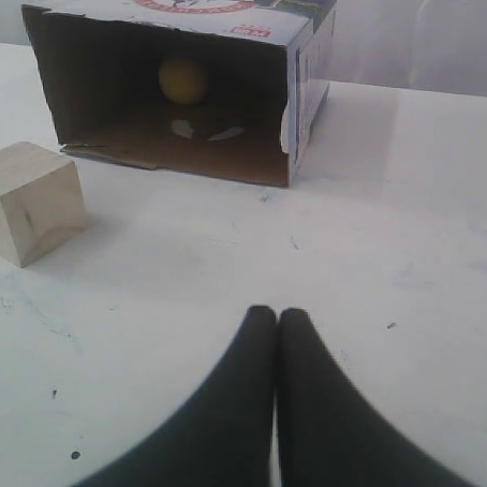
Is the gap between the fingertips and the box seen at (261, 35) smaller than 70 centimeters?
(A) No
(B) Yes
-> (B) Yes
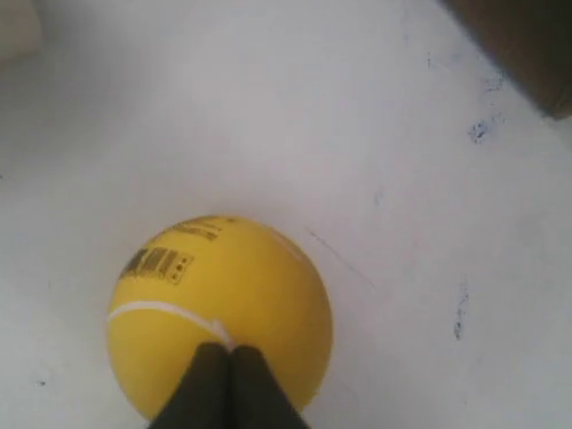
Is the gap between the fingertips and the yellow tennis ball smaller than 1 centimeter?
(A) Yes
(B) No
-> (B) No
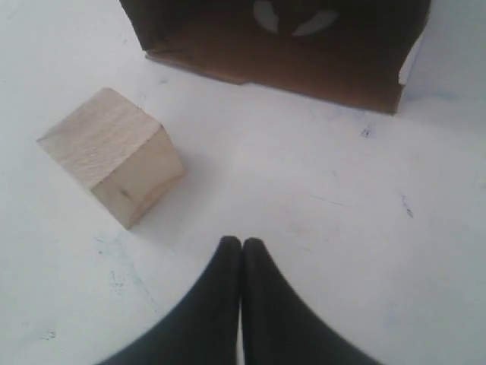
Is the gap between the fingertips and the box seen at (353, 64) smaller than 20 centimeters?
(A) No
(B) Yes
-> (A) No
